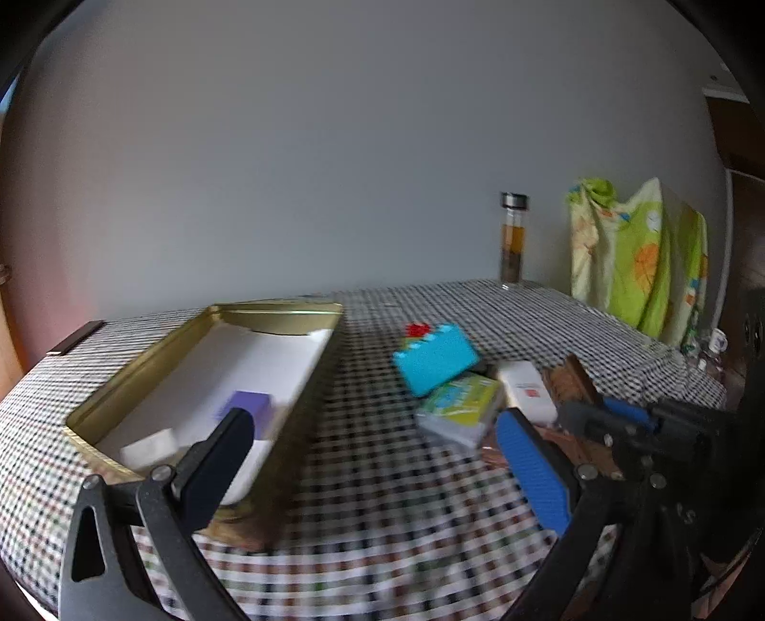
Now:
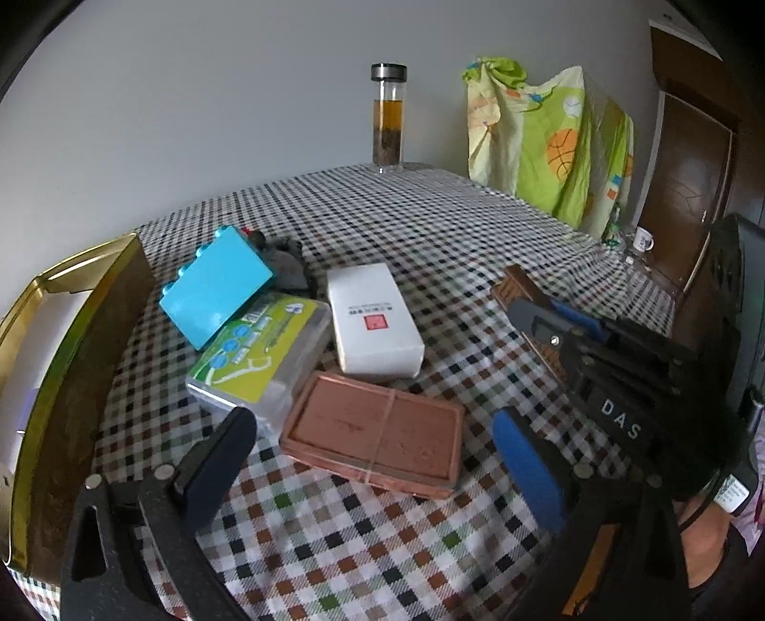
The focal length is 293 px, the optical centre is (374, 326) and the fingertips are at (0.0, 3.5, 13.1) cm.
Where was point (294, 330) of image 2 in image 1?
[489, 395]
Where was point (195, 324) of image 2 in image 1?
[422, 380]
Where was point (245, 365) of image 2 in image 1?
[462, 408]
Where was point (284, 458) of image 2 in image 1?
[479, 462]
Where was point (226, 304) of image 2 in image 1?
[445, 371]
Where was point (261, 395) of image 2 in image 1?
[476, 424]
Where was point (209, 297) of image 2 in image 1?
[435, 365]
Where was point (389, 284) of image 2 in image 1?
[535, 374]
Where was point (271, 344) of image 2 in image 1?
[476, 400]
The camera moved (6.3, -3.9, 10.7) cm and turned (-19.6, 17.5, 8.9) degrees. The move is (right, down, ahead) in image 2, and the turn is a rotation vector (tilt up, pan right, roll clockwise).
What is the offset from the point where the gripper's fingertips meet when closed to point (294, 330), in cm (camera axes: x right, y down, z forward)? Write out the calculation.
Match in image 1: (489, 395)
Lens distortion: too large to triangulate
Depth by eye ≈ 14.3 cm
Right of the camera = (x − centre x) × depth / focal length = (294 − 374) × 14.3 / 293 = -3.9 cm
Down from the camera = (y − centre y) × depth / focal length = (330 − 326) × 14.3 / 293 = 0.2 cm
Offset = (right, down, depth) − fingertips = (-3.9, 0.2, 14.3) − (0.0, 3.5, 13.1) = (-3.9, -3.3, 1.2) cm
Would closing now pinch that exact spot? no
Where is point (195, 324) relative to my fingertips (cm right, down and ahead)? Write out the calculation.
Match in image 1: (422, 380)
Lens distortion: too large to triangulate
Depth by eye ≈ 14.0 cm
Right of the camera ≈ -9.8 cm
Down from the camera ≈ -0.1 cm
Offset = (right, down, depth) − fingertips = (-9.8, -0.1, 14.0) − (0.0, 3.5, 13.1) = (-9.8, -3.6, 0.9) cm
Would closing now pinch that exact spot? no
